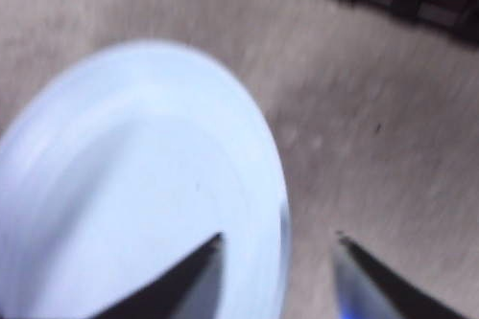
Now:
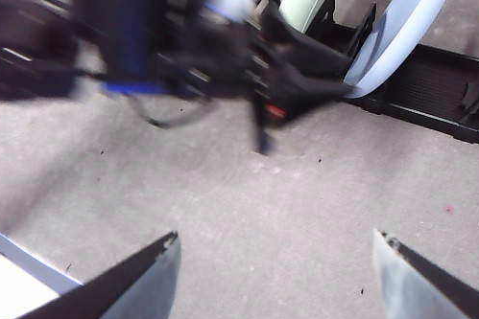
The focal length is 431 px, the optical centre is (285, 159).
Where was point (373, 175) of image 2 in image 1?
[458, 157]
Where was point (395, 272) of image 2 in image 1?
on the gripper
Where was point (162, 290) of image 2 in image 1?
on the gripper
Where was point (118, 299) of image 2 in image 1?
on the gripper
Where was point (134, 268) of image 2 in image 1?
on the gripper
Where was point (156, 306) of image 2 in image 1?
on the gripper
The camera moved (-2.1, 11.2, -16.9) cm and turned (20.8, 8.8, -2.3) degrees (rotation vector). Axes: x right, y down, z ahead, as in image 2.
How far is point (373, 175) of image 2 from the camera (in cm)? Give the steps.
Same point in image 1: (458, 157)
Lens distortion: small
With the camera's turn undone = (458, 157) rotated by (-20.8, -8.8, 2.3) degrees = (390, 323)
Parallax in y = 323 − 175 = 148 px
Pixels from centre = 323 − 159 = 164 px
Depth = (focal length × move down − pixels from centre × move ahead) ÷ parallax = (431 × 11.2 − 164 × (-16.9)) ÷ 148 = (4827.2 − (-2771.6)) ÷ 148 = 7598.8 ÷ 148 = 51.3 cm
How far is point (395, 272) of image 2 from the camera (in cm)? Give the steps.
Same point in image 1: it moves with the camera, so can't triangulate
Estimated depth ≈ 11.6 cm
